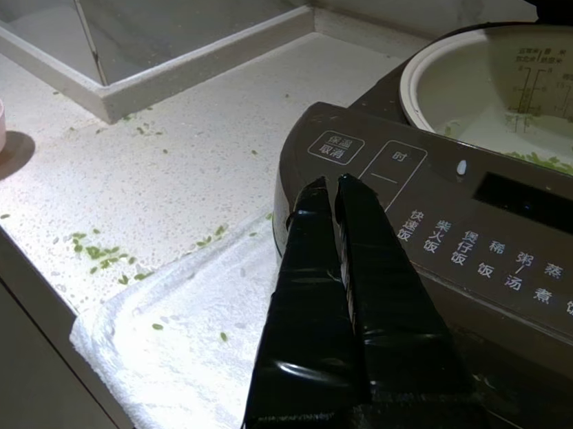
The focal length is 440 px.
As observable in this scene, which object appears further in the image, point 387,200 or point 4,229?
point 4,229

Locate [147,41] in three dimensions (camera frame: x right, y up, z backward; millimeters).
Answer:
(-182, 227, -581)

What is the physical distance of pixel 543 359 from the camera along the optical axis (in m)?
0.13

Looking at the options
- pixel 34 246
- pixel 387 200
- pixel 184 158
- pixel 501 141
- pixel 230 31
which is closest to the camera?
pixel 387 200

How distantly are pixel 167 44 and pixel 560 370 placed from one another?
605mm

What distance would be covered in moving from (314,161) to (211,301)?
21.1 centimetres

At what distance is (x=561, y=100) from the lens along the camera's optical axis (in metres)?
0.37

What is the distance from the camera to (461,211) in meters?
0.16

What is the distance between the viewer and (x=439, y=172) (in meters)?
0.18

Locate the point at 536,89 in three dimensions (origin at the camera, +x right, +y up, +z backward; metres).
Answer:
(0.217, 0.108, -0.371)

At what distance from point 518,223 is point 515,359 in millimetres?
49

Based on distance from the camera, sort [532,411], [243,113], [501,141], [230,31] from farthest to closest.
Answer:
[230,31], [243,113], [501,141], [532,411]

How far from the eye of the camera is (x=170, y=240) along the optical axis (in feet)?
1.40

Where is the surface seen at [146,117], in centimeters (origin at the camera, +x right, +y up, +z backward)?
(-18.7, 12.9, -59.2)

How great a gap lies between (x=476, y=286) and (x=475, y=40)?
265 millimetres

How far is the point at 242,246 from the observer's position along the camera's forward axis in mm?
406

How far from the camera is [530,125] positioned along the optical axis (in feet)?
1.26

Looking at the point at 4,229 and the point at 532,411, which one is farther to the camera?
the point at 4,229

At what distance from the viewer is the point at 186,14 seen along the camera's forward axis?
60.7 cm

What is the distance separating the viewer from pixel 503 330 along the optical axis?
133mm

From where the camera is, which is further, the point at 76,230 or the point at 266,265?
the point at 76,230

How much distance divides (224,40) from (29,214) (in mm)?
375

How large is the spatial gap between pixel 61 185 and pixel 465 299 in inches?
18.65
